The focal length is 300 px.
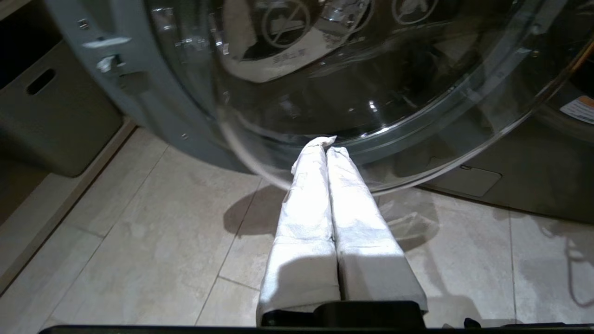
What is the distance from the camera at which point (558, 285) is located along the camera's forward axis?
2.261 ft

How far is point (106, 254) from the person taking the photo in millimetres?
788

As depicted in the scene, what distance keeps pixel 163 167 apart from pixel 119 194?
14.4 centimetres

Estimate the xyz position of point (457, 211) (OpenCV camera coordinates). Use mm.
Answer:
(420, 105, 799)

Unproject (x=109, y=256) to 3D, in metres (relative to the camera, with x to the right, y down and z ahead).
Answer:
(-0.497, 0.222, 0.784)

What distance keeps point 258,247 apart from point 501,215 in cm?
63.9

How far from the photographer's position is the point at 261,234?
0.792m

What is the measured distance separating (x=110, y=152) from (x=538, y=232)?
4.033 ft

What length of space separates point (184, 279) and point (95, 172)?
45.6 cm

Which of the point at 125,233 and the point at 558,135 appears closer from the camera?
the point at 558,135

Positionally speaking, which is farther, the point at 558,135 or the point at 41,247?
the point at 41,247

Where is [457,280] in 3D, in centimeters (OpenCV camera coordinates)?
(37.1, 25.4, 70.4)

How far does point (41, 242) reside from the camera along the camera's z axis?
2.626 feet

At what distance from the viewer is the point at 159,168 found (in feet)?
3.068

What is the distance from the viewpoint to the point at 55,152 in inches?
30.51

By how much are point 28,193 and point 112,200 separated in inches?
9.13

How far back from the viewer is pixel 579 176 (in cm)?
63.3

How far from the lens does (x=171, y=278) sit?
0.742 m

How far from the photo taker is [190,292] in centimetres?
72.1

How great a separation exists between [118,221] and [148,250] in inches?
5.52
